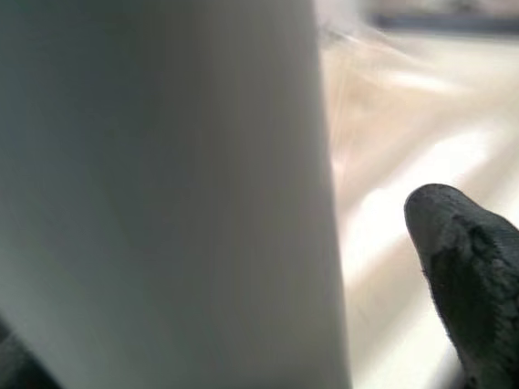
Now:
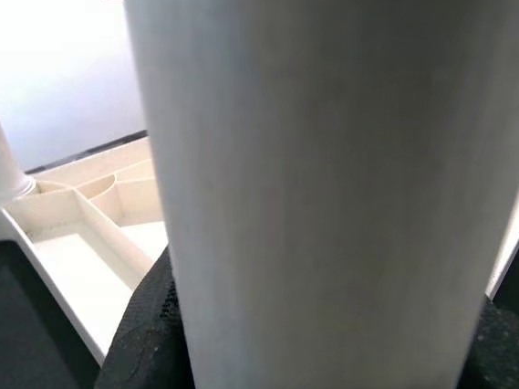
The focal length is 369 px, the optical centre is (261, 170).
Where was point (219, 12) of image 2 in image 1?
out of view
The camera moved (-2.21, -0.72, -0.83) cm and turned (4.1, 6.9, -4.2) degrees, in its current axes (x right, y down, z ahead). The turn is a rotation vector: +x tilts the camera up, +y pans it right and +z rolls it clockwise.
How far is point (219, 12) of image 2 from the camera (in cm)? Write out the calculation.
Same point in image 1: out of view, so can't triangulate
Depth ≈ 4.3 cm
